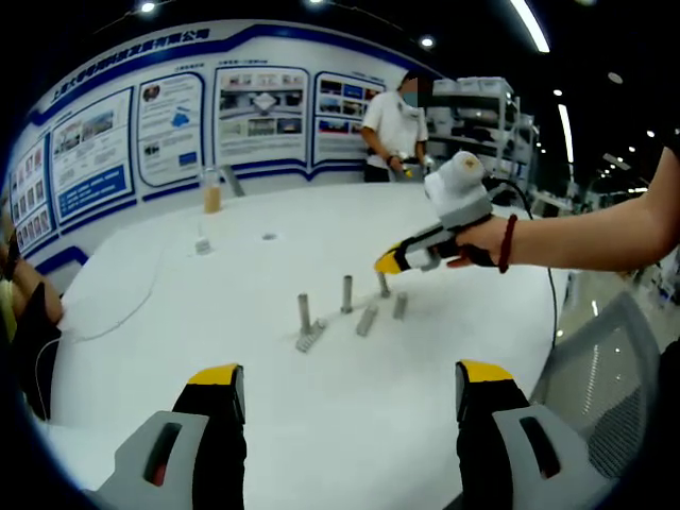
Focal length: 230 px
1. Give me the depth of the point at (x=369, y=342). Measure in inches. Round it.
11in.
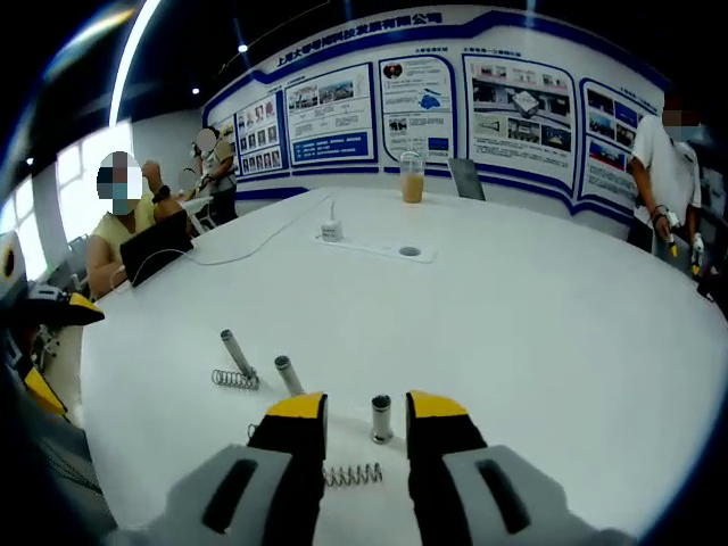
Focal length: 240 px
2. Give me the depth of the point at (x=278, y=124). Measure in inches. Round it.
94in.
